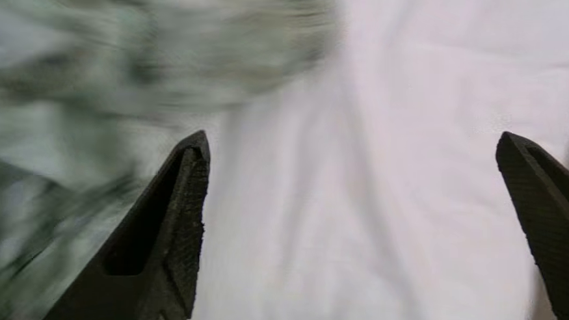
depth from camera for the point at (462, 273)
A: 23.1 cm B: 34.4 cm
B
If I'm looking through this camera, how far away is the point at (477, 124)?
A: 19.0 cm B: 33.3 cm
B
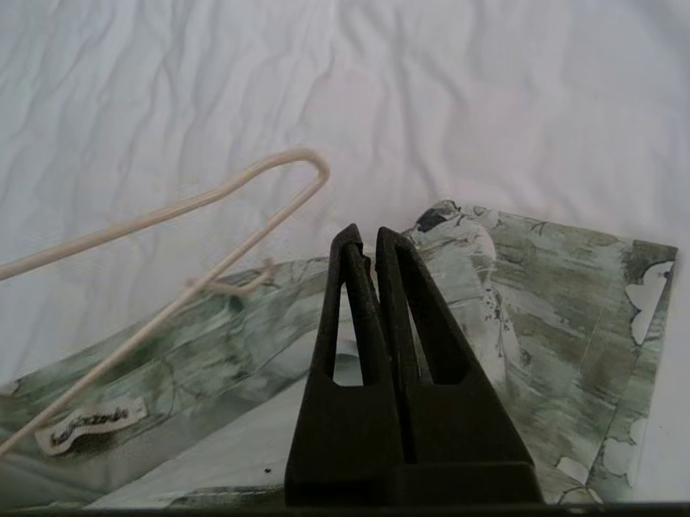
depth from camera for the point at (606, 277)
A: 13.1 cm B: 6.9 cm C: 3.6 cm D: 25.0 cm
D
If I'm looking through this camera, how far away is the point at (40, 285)?
A: 50.3 cm B: 91.0 cm C: 164.4 cm
A
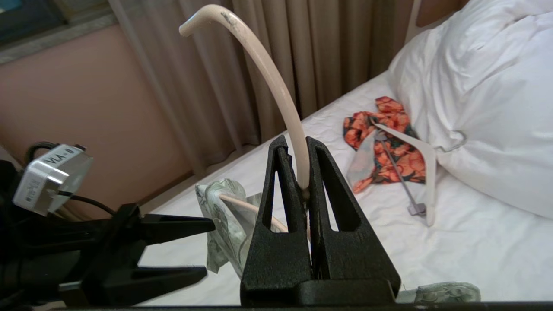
depth from camera for the orange-red floral garment at (392, 146)
A: 45.6 cm B: 98.0 cm
B
If I'm looking through this camera, how far away is the pillows at (475, 87)?
A: 79.0 cm B: 42.4 cm
A
